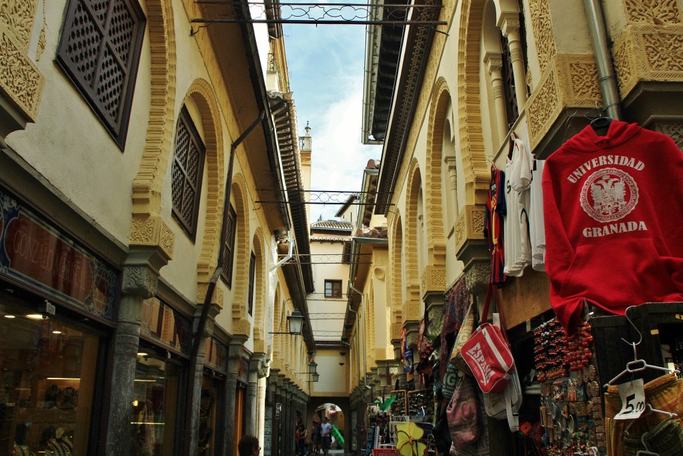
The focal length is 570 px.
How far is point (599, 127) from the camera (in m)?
3.750
